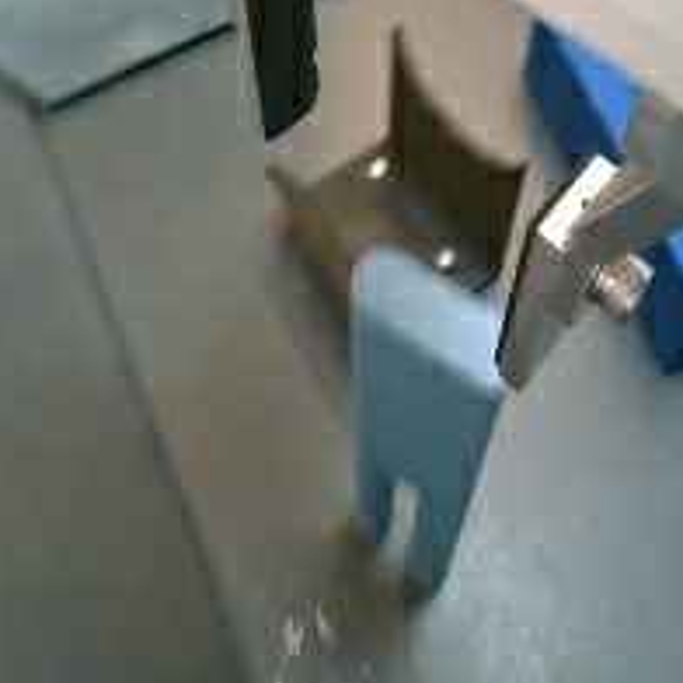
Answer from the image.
By my estimate, the peg near (x=416, y=416) is 18 cm from the camera.
The dark brown fixture near (x=416, y=193) lies at roughly 38 cm from the camera.
The photo places the point at (x=618, y=130) at a depth of 34 cm.
The distance from the camera to the point at (x=520, y=479) is 30 cm.
As the crow flies, the peg near (x=416, y=416) to the point at (x=224, y=242) is 23 cm.
The camera is separated from the point at (x=677, y=573) by 27 cm.
